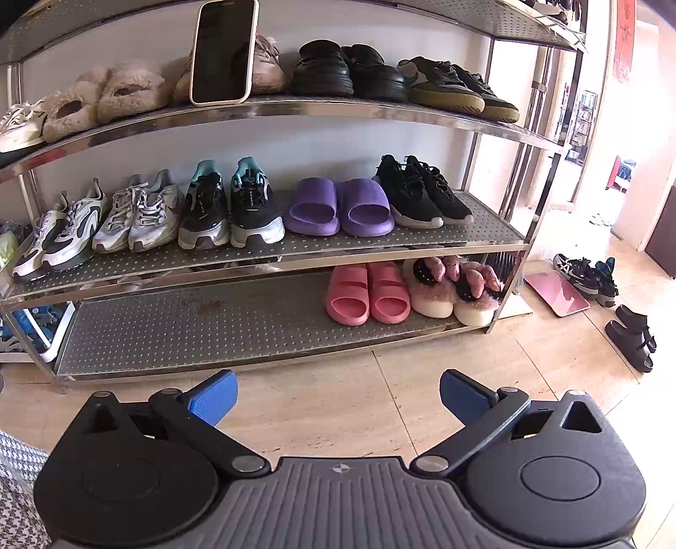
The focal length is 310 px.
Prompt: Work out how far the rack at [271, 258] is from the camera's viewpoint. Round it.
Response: Its depth is about 0.52 metres.

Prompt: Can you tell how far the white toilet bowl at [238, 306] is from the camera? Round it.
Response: I can't see the white toilet bowl here.

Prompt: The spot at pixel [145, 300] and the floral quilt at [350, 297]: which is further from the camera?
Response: I don't see any floral quilt in this image.

